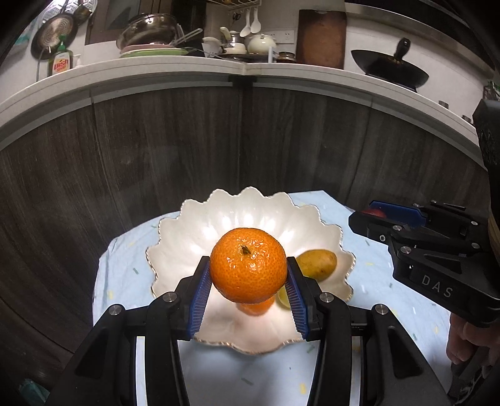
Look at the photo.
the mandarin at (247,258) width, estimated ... 42 millimeters
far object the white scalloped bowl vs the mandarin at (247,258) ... the white scalloped bowl
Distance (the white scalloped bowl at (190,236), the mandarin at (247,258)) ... 223 millimeters
